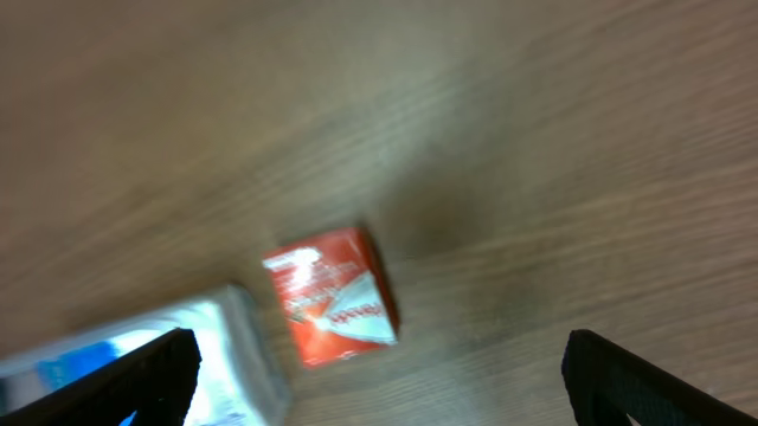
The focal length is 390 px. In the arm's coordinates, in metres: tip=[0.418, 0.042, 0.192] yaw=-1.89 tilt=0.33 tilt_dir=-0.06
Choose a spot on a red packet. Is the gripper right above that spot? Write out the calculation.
Red packet: at (325, 273)
Going straight down, the gripper lands at: (400, 229)
Error right in the image ≈ -0.050 m
Error up in the image ≈ -0.027 m
Image right, in the arm's axes = (cos(yaw), sin(yaw)) = (cos(-1.89), sin(-1.89)) = (-0.314, -0.949)
Image up, in the arm's axes = (-sin(yaw), cos(yaw)) = (0.949, -0.314)
Move = error right · image right + error up · image up = -0.050 · (-0.314, -0.949) + (-0.027) · (0.949, -0.314) = (-0.010, 0.056) m
Target = tip + move = (0.418, 0.042) + (-0.010, 0.056) = (0.408, 0.098) m
Distance to move = √((-0.010)² + 0.056²) = 0.057 m
Lined up (within 0.02 m)? 0.057 ≥ 0.02, so no
